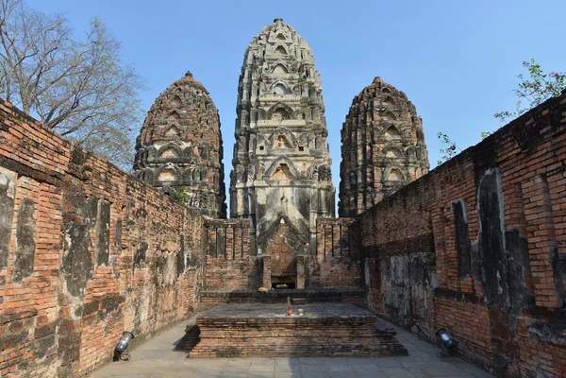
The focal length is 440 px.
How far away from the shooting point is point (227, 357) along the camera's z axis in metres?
7.82

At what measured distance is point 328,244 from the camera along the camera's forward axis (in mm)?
16016

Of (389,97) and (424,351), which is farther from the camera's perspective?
(389,97)

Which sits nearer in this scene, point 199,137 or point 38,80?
point 38,80

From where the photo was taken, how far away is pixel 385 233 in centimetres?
1231

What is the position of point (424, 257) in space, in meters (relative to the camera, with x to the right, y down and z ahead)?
(2.95, 1.42, 9.14)

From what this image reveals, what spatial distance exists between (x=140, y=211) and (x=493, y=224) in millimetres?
6378

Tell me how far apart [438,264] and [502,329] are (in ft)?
7.88

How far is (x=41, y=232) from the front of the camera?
5309mm

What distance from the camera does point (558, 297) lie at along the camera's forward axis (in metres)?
4.85

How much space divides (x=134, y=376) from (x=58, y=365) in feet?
3.97

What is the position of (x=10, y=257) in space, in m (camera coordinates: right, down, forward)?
(-2.94, 0.74, 4.75)

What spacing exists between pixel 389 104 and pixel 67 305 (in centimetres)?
2323

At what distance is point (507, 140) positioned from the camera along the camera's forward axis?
587 cm

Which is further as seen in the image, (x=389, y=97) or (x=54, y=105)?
(x=389, y=97)

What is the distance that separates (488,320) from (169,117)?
22.8 metres

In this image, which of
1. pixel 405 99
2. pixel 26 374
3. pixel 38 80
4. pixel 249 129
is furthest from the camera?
pixel 405 99

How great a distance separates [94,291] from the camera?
681 centimetres

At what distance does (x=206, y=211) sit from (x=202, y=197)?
2.60 feet

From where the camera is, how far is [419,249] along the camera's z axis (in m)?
9.49

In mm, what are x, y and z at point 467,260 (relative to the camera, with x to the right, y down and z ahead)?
(2993, 1156, 7145)

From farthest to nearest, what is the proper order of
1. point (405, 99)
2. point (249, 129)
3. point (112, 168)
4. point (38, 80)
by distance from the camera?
point (405, 99) → point (249, 129) → point (38, 80) → point (112, 168)

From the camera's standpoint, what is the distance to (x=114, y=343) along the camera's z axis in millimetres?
7570
